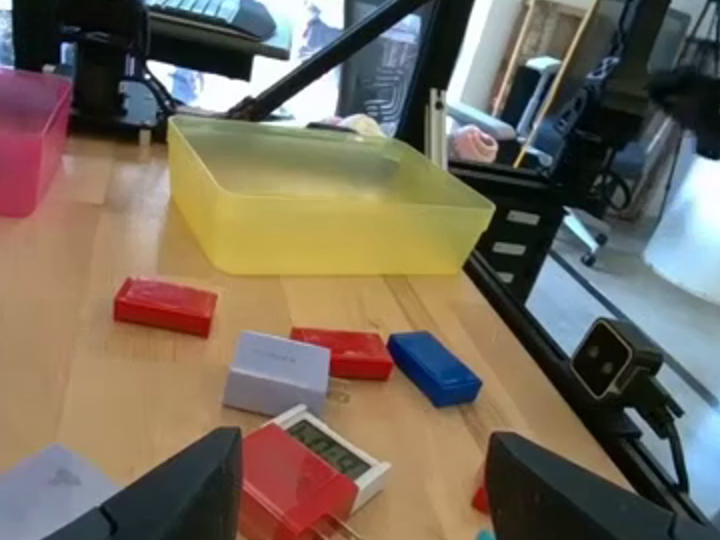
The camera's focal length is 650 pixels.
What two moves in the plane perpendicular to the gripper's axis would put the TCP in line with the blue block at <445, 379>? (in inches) 3.1 in right; 4.2 in down.
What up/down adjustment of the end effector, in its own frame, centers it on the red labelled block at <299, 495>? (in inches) 4.1 in down.
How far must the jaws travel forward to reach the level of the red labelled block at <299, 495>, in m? About 0.150 m.
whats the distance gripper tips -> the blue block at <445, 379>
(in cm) About 31.4 cm.
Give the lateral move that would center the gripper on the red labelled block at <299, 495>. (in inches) 0.5 in left.
